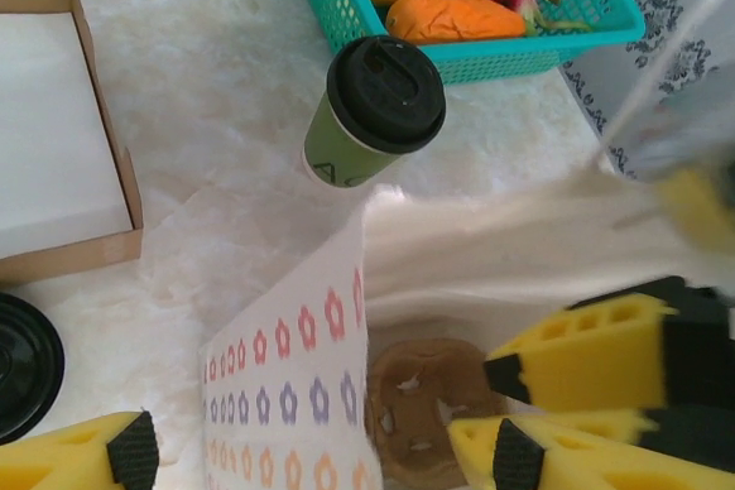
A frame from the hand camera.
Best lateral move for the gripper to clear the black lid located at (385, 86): left.
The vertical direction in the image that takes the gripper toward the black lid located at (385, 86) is up.
